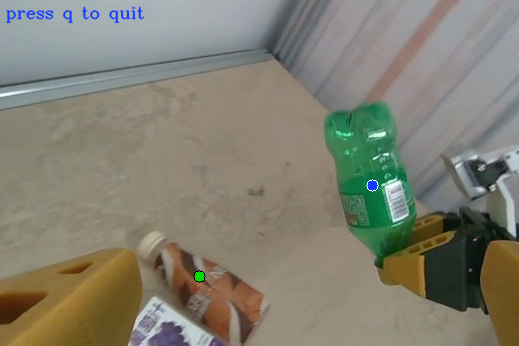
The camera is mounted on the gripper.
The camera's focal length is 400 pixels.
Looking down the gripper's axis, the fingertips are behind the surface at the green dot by 25 cm.
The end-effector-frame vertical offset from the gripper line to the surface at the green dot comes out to 28 cm down.
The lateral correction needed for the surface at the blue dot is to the right.
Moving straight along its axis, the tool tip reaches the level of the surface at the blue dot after 21 cm.
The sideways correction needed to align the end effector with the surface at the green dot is 12 cm to the left.
